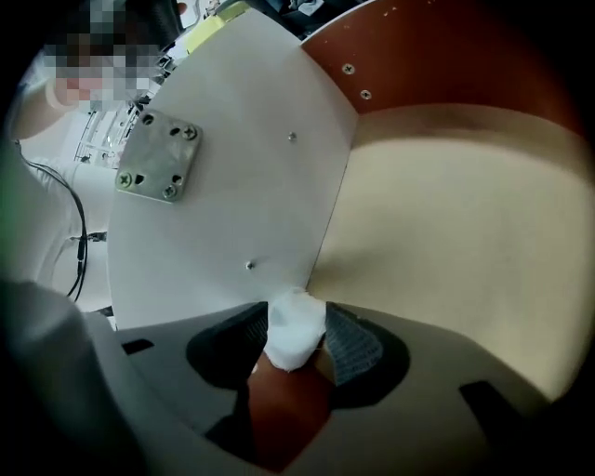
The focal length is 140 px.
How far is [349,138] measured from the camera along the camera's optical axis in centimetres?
13.2

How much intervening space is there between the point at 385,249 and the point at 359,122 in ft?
0.491

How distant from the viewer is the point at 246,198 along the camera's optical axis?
8.5 centimetres

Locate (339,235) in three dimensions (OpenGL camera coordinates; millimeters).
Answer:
(42, 1, -134)

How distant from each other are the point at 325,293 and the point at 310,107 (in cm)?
17.1

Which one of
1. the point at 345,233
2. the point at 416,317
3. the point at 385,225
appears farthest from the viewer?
the point at 345,233

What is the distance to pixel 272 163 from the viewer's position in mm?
90

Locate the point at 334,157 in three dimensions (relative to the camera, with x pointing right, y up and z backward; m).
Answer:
(0.037, 0.078, -0.125)

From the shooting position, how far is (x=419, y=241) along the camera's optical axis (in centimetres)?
8.2

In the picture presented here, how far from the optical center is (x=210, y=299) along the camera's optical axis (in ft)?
0.274

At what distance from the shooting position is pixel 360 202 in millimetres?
123

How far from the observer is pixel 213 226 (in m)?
0.076

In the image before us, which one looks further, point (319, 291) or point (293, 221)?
point (319, 291)

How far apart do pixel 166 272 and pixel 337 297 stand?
13.3cm

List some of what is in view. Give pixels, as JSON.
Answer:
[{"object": "pale drawer floor", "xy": [466, 233]}]

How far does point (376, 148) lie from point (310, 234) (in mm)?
109

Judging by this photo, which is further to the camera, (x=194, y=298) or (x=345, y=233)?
(x=345, y=233)

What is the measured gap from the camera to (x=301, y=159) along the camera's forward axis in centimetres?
10.3
